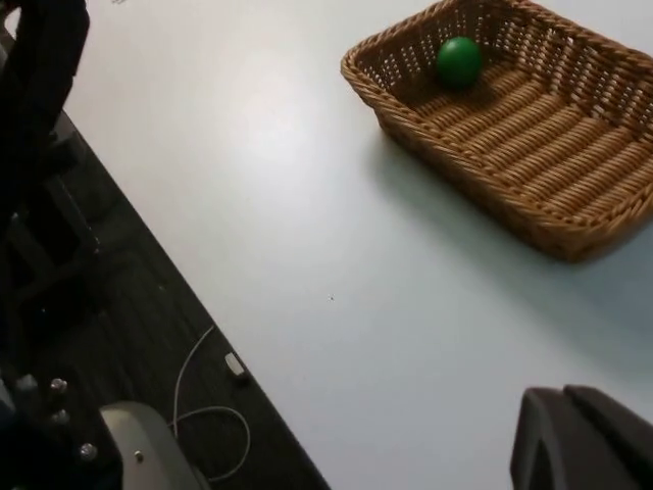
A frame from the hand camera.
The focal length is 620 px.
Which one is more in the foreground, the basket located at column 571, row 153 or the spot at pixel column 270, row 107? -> basket located at column 571, row 153
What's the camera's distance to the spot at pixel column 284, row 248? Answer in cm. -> 51.6
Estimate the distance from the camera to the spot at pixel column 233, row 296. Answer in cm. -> 49.0
